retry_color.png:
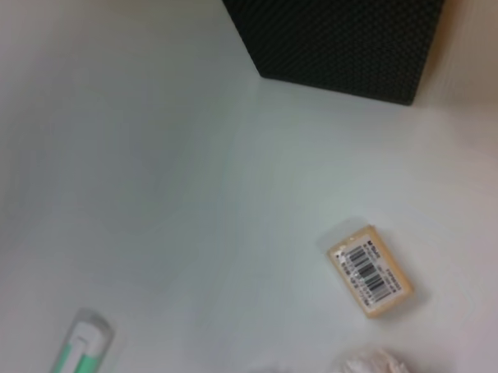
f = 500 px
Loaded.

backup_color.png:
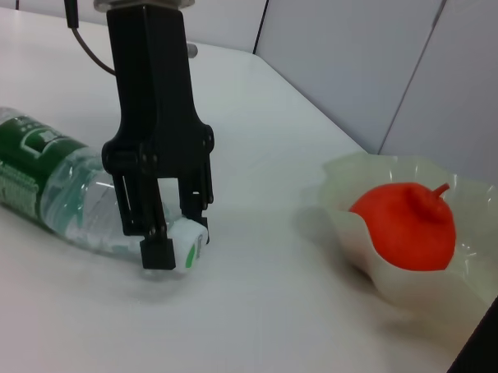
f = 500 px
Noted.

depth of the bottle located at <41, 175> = 12 inches
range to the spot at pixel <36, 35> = 27 inches
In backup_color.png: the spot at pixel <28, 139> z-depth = 13 inches
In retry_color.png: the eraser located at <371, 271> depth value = 8 inches
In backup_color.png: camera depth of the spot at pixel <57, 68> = 24 inches
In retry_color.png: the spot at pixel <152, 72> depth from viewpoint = 10 inches
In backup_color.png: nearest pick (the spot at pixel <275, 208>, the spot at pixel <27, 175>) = The spot at pixel <27, 175>
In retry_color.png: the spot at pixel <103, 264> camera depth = 9 inches
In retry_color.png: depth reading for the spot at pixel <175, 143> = 9 inches
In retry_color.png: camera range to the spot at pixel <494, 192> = 8 inches
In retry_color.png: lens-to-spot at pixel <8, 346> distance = 9 inches
